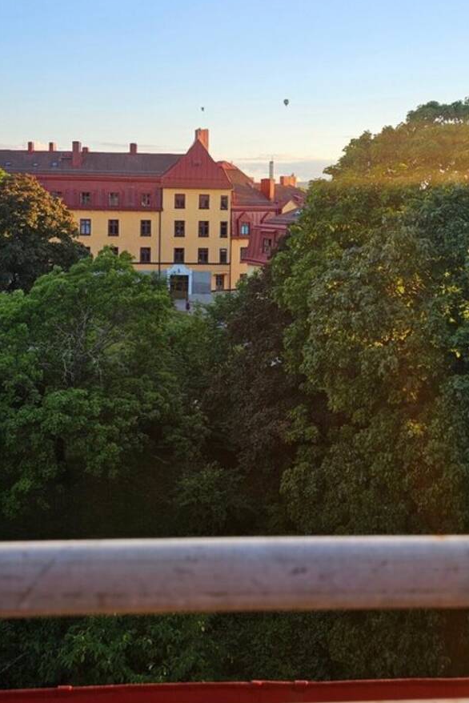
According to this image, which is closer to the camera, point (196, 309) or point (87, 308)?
point (87, 308)

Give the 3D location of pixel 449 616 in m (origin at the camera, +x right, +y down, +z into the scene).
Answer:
(3.13, 3.87, 13.08)

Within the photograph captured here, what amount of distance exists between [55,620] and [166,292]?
8.74 meters

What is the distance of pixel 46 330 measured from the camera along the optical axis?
18869mm

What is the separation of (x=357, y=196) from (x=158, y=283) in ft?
18.6

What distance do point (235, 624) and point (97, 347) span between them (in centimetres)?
719

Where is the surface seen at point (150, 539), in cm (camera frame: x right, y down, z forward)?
(-16, 35, 167)

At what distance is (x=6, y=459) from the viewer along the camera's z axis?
1751 centimetres

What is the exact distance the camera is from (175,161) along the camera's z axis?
53.3m

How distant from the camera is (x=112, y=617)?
11.8 m

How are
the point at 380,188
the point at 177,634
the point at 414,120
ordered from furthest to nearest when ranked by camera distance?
the point at 414,120
the point at 380,188
the point at 177,634

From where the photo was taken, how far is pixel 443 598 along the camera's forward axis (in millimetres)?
1599

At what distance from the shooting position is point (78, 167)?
170 ft

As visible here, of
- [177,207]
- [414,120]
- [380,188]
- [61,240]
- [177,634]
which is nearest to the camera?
[177,634]

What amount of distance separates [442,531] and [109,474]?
23.8ft

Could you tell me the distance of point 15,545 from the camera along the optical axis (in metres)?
1.56

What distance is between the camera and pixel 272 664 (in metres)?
13.6

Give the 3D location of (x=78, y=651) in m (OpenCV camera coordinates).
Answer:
(-2.08, 3.99, 11.96)

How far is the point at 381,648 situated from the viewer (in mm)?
12750

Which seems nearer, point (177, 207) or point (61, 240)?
point (61, 240)

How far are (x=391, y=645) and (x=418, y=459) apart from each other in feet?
8.72

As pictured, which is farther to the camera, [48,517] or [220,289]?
[220,289]

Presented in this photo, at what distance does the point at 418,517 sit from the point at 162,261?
40.2 meters
